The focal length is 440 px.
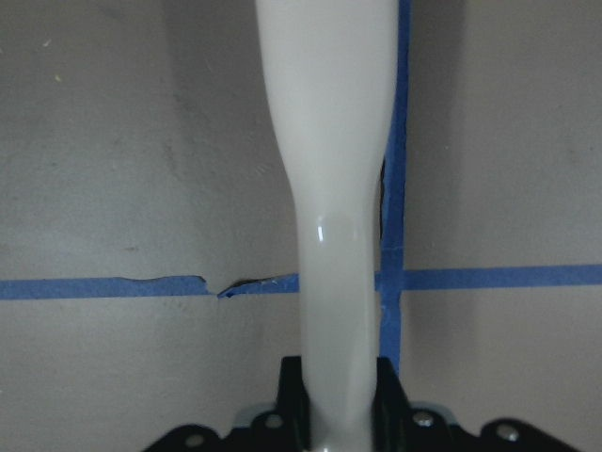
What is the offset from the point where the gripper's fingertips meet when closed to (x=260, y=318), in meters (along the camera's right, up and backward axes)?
(-0.032, 0.015, -0.044)

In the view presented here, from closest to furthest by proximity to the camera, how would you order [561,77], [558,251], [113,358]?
[561,77] < [558,251] < [113,358]

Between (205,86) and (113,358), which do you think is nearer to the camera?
(205,86)

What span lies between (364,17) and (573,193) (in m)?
0.124

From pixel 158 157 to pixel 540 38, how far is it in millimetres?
156

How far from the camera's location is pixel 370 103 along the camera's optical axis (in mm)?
122

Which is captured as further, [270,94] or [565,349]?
[565,349]

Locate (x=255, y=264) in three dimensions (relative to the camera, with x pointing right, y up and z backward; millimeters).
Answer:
(-21, -16, -196)

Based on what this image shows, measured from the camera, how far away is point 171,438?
0.105m

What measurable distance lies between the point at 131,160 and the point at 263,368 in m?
0.114

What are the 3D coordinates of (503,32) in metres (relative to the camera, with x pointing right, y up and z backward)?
(0.076, 0.073, -0.163)

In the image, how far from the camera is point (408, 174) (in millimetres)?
181

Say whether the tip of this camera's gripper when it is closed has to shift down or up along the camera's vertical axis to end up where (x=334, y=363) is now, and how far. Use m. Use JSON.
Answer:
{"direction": "up", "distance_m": 0.018}

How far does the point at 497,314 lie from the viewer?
0.657 ft

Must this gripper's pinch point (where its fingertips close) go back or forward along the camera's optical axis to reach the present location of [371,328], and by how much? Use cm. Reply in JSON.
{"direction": "back", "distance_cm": 2.7}

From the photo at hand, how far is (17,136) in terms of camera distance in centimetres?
18.1

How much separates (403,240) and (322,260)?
0.072 metres

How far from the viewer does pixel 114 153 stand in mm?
182

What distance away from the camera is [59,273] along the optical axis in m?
0.200

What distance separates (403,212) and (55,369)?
7.32 inches

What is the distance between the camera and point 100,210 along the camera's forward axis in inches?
7.47

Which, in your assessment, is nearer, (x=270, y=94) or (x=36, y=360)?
(x=270, y=94)

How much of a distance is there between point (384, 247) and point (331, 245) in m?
0.069

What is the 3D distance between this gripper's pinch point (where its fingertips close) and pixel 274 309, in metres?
0.053

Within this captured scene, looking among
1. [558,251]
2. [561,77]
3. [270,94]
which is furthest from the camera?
[558,251]

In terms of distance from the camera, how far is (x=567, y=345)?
20.4 cm

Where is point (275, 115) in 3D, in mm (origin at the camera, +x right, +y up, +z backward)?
(-8, 33, -129)
